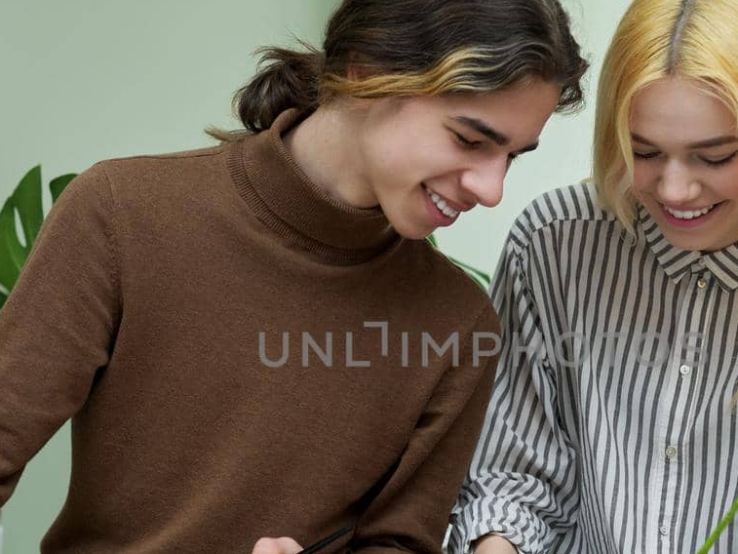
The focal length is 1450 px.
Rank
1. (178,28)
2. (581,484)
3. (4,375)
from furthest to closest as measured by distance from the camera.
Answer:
1. (178,28)
2. (581,484)
3. (4,375)

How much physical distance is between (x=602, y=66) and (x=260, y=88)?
1.40 ft

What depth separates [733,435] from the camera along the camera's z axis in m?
1.62

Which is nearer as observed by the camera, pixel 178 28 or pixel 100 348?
pixel 100 348

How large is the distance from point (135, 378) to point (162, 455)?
0.29 feet

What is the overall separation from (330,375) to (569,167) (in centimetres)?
389

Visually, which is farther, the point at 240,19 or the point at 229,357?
the point at 240,19

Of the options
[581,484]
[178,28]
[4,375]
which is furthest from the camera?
[178,28]

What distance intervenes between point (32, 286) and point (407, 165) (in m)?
0.42

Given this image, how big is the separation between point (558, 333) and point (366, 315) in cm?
25

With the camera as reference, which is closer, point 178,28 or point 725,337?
point 725,337

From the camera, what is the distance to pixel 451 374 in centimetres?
169

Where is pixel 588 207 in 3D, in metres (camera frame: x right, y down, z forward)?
(0.28, -0.09, 1.81)

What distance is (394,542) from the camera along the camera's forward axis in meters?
1.64

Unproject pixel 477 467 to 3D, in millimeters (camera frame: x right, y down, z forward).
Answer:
(130, 229, 1731)

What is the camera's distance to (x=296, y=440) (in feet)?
5.26

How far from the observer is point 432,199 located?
1594mm

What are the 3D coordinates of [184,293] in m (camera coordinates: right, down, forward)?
(-0.20, 0.02, 1.62)

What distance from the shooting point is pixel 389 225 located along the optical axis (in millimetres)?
1696

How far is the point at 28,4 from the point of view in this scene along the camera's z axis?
11.4ft

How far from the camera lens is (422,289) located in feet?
5.67

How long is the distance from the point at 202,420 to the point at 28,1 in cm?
212

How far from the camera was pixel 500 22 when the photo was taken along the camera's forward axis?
1.56m
